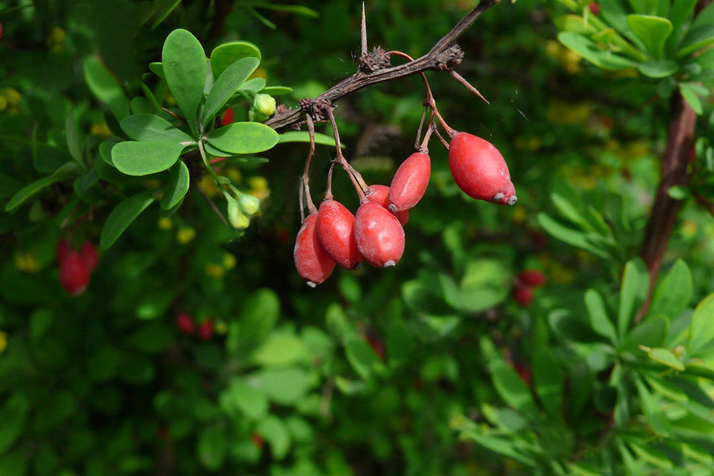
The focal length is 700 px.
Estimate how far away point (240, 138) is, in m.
0.10
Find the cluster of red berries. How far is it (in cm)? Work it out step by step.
Location: (393, 209)
Endpoints: (296, 261), (500, 153)
Apparent size = √((500 − 296)² + (261 − 153)²) = 231 px
True size ≈ 3.2 cm
Depth = focal length × true size ÷ apparent size = 700 × 3.2 ÷ 231 = 9.7 cm
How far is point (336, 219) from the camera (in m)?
0.10
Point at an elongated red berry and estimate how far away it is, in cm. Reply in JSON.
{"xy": [311, 253], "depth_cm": 10.1}
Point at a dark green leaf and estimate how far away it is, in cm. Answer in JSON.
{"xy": [145, 156], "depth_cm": 9.6}
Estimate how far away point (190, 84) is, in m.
0.10
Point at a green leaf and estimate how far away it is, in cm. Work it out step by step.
Location: (186, 72)
Endpoints: (178, 29), (196, 135)
Apparent size = √((196 − 178)² + (135 − 29)²) = 108 px
True size ≈ 1.5 cm
Depth = focal length × true size ÷ apparent size = 700 × 1.5 ÷ 108 = 9.7 cm
